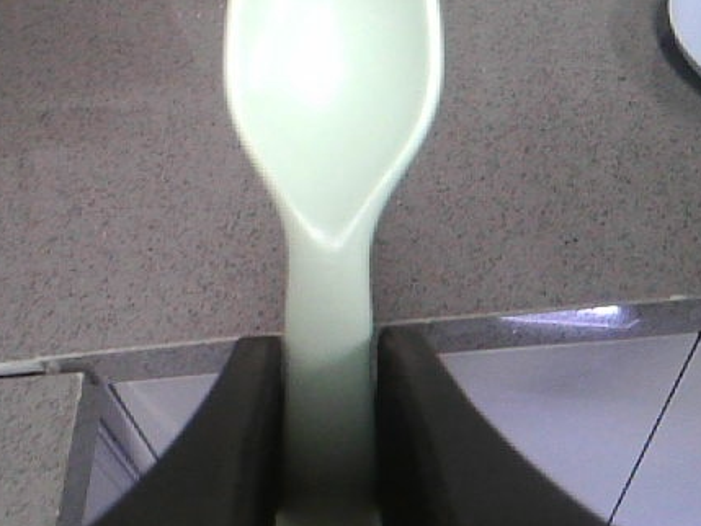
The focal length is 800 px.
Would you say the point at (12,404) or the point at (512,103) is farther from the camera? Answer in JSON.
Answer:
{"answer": "point at (512,103)"}
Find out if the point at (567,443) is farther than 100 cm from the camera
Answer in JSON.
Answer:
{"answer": false}
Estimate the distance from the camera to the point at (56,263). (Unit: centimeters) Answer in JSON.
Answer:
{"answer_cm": 53.6}
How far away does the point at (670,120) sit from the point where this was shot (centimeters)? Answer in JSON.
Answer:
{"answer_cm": 56.5}
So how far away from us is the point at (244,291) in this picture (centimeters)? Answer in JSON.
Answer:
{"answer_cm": 51.2}
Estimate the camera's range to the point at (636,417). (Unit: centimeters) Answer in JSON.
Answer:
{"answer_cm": 64.3}
